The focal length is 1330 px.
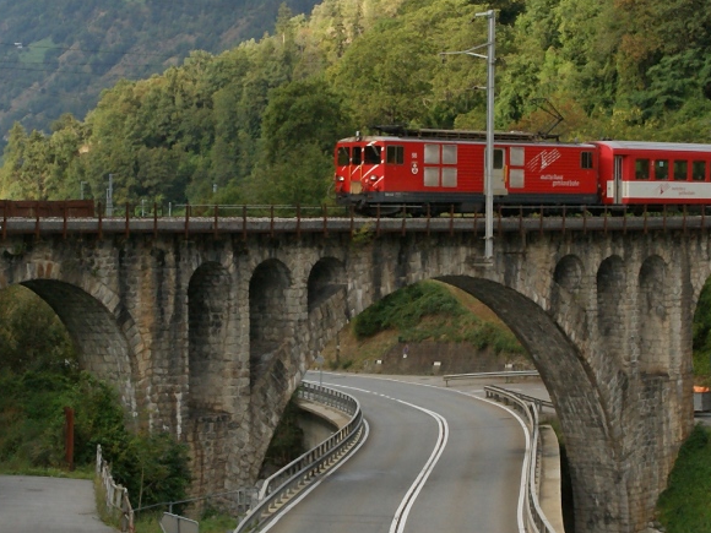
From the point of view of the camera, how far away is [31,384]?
35.6m

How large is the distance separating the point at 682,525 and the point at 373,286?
1839 centimetres

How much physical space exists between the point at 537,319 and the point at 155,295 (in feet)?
61.5

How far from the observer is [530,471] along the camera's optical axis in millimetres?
43564

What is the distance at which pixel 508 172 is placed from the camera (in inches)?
1810

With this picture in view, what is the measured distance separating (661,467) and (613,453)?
3.09 metres

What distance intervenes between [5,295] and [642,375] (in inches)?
974

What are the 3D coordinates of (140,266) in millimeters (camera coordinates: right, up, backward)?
(-5331, 5, -33028)

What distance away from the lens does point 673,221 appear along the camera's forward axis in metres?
50.6

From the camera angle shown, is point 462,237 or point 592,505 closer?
point 462,237

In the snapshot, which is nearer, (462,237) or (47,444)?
(47,444)

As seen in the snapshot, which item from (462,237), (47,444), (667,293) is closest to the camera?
(47,444)

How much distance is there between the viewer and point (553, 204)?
47.7 metres

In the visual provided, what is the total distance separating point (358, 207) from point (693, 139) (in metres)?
36.3

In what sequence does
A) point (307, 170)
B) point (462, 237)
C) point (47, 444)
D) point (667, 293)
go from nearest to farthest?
point (47, 444)
point (462, 237)
point (667, 293)
point (307, 170)

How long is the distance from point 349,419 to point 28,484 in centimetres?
2934

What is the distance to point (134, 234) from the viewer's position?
32.9 m

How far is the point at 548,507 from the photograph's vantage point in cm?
4131

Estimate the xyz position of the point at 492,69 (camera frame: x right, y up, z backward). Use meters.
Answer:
(4.11, 5.94, -39.81)

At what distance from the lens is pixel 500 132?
46603mm

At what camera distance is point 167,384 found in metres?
33.7

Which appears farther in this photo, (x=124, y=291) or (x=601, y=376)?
(x=601, y=376)

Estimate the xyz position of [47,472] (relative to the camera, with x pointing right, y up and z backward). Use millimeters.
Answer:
(-7197, -4801, -31317)
